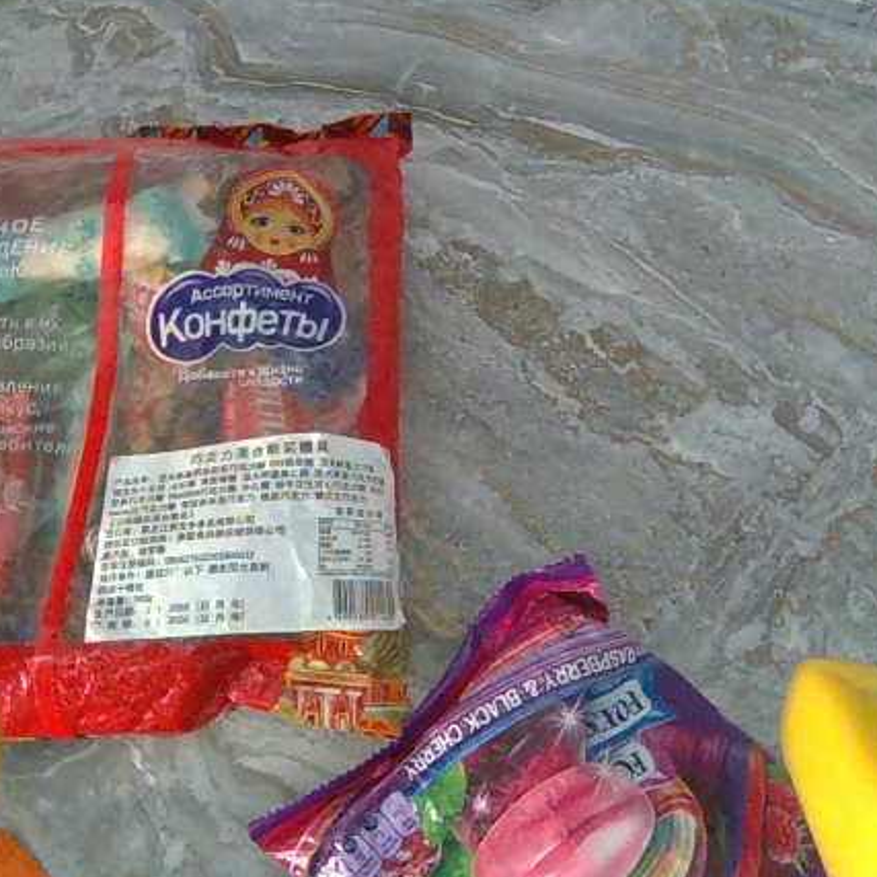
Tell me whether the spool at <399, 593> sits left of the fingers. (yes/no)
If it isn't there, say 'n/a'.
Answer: n/a
I need to center on the purple-pink glossy packet at <545, 793>. Shift left or right? If it isn't there, say 'n/a'.
Answer: right
